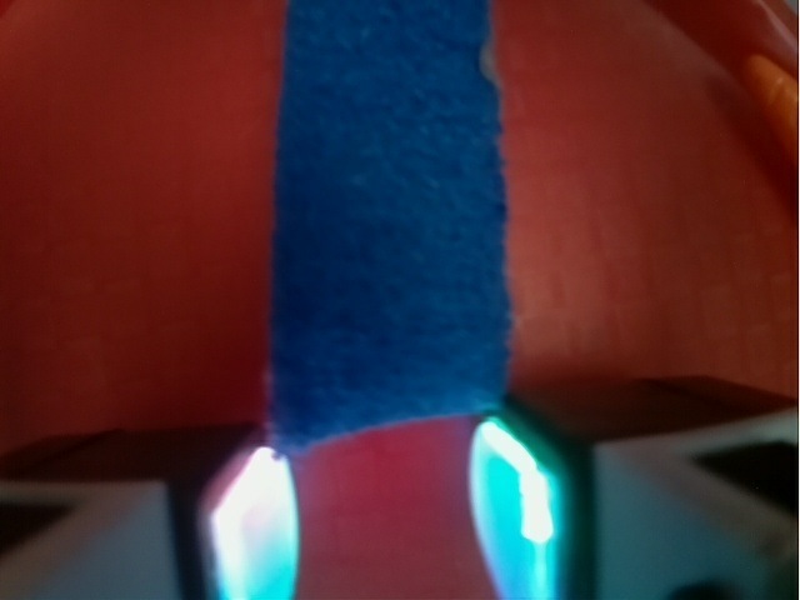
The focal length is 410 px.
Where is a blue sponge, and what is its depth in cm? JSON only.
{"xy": [393, 313], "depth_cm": 7.3}
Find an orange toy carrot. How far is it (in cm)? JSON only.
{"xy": [776, 81], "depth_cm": 6.7}
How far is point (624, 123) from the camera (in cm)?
7.4
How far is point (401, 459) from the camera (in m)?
0.074
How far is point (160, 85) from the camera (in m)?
0.074
